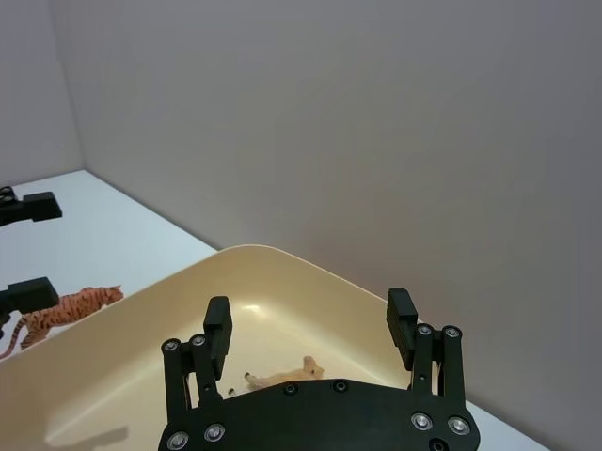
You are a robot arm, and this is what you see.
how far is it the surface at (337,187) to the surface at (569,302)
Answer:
21.5 centimetres
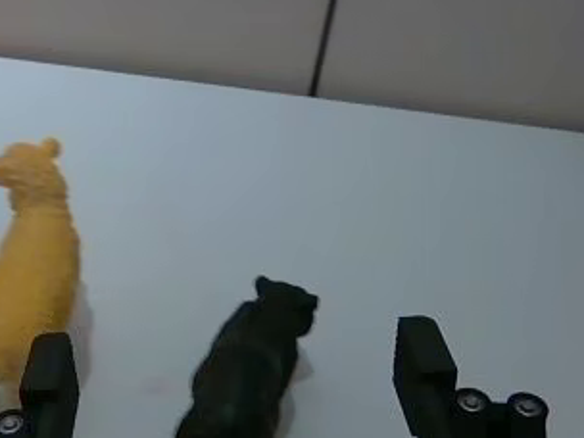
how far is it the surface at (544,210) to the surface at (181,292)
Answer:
20.6 centimetres
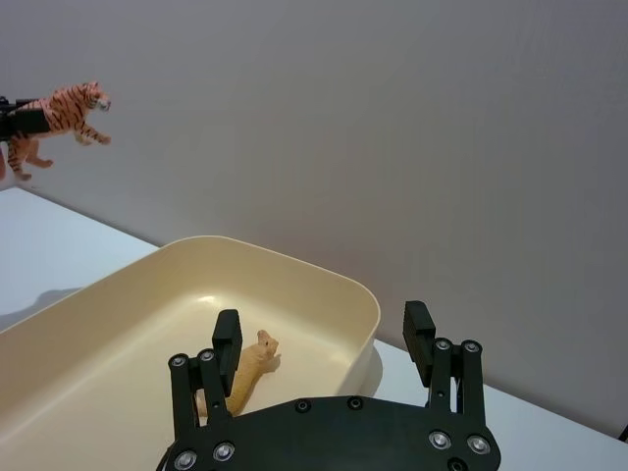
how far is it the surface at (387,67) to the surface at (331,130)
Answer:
7.5 centimetres
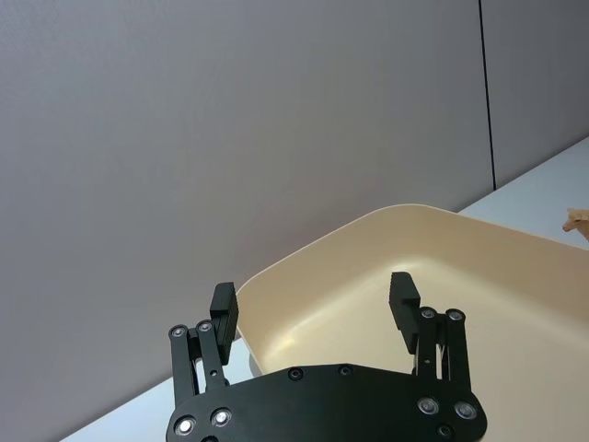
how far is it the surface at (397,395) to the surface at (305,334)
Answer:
26.7 centimetres
